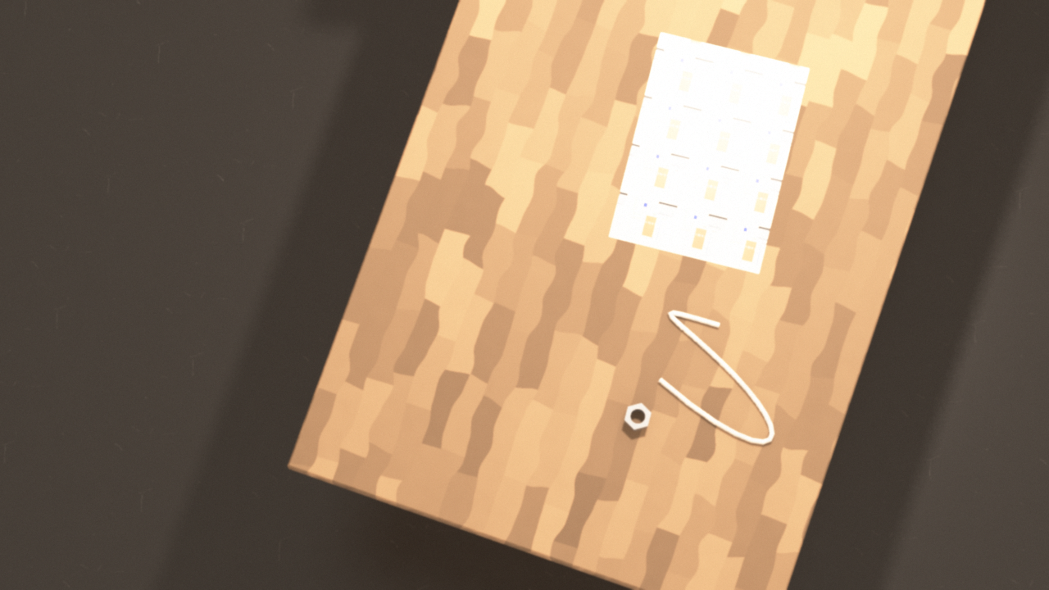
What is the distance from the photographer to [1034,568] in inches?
206.53

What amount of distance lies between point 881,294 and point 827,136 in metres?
0.232

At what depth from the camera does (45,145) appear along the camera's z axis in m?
5.377

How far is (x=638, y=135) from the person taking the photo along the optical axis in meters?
4.712

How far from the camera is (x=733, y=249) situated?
468.1 cm

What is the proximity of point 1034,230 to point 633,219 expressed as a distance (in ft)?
3.029

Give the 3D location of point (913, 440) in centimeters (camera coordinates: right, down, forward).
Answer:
(59.8, 22.4, 528.4)

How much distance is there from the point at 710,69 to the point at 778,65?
0.304 ft

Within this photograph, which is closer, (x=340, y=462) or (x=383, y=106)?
(x=340, y=462)

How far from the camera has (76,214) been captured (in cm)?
535.5

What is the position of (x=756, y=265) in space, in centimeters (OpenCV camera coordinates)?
(31.5, -4.1, 467.6)

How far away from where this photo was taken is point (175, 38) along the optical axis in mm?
5410

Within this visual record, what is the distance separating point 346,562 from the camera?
5248 millimetres

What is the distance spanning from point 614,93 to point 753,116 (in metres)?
0.194

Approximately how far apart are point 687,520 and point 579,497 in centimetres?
14.7

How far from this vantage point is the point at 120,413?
5.293 metres

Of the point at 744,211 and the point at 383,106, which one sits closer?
the point at 744,211

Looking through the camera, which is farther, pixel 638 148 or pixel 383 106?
pixel 383 106

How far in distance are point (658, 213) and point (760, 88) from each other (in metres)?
0.227

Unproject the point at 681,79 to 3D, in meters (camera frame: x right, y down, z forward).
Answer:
(0.216, -0.297, 4.727)

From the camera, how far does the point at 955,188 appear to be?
536.2 cm
